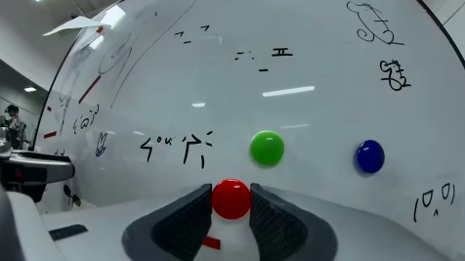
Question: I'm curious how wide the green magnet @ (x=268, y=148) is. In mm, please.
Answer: 29 millimeters.

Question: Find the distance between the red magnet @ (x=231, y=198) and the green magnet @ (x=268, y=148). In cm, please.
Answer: 5 centimeters.

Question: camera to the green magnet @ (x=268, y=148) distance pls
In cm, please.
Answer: 12 centimeters.

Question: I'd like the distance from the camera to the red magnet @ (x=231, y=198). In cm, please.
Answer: 10 centimeters.

